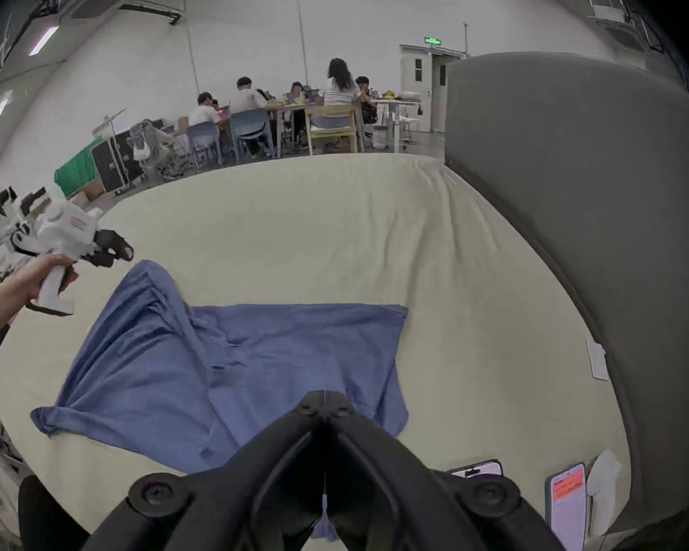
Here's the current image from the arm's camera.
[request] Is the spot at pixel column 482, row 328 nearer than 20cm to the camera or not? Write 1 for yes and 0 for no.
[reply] 0
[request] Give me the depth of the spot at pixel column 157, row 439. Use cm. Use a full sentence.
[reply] The depth of the spot at pixel column 157, row 439 is 20.3cm.
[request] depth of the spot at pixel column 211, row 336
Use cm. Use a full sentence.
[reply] Along the camera's viewing axis, the spot at pixel column 211, row 336 is 34.2cm out.
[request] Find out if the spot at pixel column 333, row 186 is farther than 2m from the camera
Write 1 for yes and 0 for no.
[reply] 0
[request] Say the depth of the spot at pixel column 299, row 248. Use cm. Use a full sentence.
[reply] The camera sees the spot at pixel column 299, row 248 at a depth of 51.1cm.
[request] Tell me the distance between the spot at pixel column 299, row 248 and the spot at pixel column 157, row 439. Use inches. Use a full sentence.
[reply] The spot at pixel column 157, row 439 lies at a distance from the spot at pixel column 299, row 248 of about 17.2in.
